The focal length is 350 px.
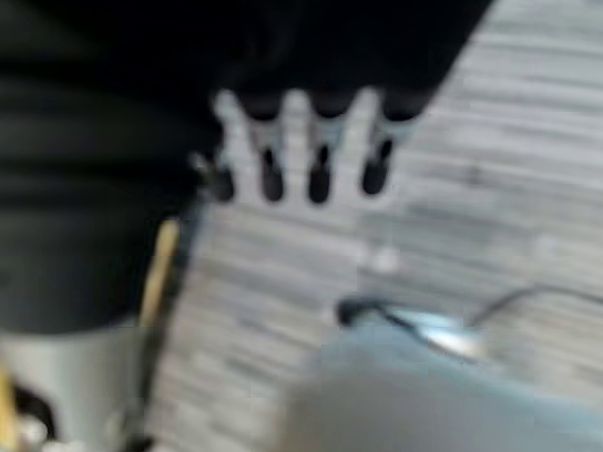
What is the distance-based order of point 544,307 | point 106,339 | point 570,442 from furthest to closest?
point 544,307
point 106,339
point 570,442

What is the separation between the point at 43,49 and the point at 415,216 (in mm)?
585

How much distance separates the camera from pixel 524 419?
11.3 cm

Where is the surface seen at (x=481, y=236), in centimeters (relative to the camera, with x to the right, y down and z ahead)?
(29.6, 1.8, 57.4)

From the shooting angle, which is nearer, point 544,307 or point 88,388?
point 88,388

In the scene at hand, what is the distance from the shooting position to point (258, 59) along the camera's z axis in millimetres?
110

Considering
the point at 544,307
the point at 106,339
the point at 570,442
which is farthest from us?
the point at 544,307

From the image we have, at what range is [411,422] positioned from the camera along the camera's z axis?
12.1 cm

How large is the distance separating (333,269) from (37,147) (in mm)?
555

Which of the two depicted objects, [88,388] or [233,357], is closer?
[88,388]

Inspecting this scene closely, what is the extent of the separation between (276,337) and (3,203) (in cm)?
56.9

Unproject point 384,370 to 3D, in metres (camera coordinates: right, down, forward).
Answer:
(0.035, 0.061, 0.142)

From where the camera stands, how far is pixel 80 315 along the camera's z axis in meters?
0.15

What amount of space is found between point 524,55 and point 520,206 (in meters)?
0.26

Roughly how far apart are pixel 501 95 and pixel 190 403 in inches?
31.29

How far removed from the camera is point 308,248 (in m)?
0.65

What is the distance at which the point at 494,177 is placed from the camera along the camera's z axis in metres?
0.58

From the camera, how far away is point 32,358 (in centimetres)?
18.8

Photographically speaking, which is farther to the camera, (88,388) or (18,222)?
(88,388)

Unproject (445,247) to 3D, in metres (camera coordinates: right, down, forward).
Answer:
(0.242, 0.037, 0.588)

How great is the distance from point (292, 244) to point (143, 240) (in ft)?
1.70

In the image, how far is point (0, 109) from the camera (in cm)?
9.4

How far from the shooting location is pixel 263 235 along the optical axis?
2.238 feet
